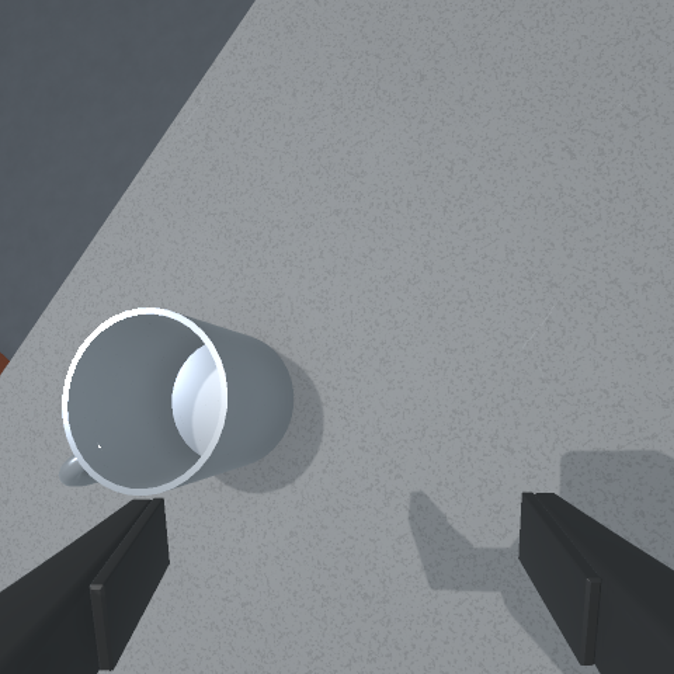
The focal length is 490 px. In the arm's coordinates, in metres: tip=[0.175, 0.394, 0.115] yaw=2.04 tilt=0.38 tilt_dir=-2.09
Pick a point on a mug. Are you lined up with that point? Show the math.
Mug: at (170, 403)
Spot straight below the gripper: (408, 448)
Error right in the image ≈ -0.153 m
Error up in the image ≈ 0.028 m
Image right, in the arm's axes = (cos(yaw), sin(yaw)) = (cos(2.04), sin(2.04)) = (-0.452, 0.892)
Image up, in the arm's axes = (-sin(yaw), cos(yaw)) = (-0.892, -0.452)
Move = error right × image right + error up × image up = -0.153 × (-0.452, 0.892) + 0.028 × (-0.892, -0.452) = (0.044, -0.149) m
Target = tip + move = (0.175, 0.394) + (0.044, -0.149) = (0.219, 0.245) m
Distance to move = √(0.044² + (-0.149)²) = 0.155 m
Lined up (within 0.02 m)? 0.155 ≥ 0.02, so no
